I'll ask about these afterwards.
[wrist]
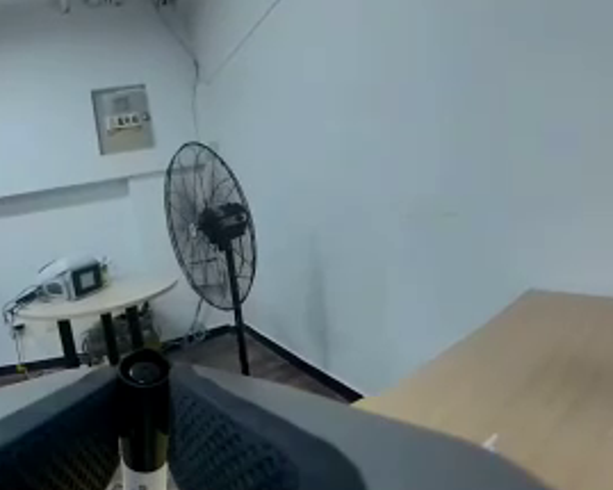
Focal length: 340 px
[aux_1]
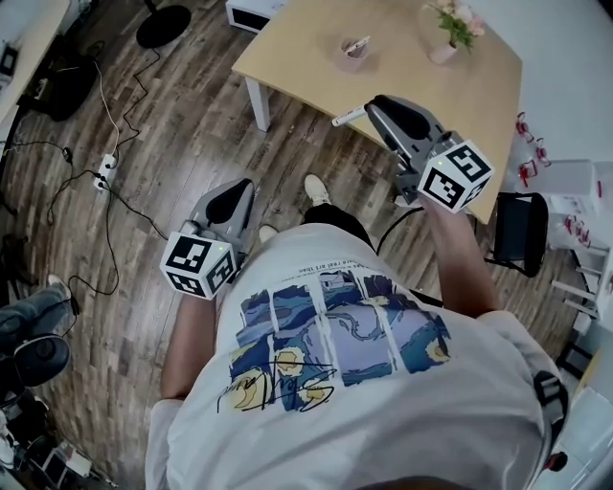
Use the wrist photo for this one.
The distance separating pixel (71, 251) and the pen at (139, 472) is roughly 8.8 feet.
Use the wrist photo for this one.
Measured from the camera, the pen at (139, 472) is 0.3 feet away.
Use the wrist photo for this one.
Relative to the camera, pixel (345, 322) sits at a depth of 6.1 feet.
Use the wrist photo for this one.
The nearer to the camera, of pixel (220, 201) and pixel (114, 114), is pixel (220, 201).
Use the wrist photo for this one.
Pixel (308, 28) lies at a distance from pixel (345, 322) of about 4.7 feet.
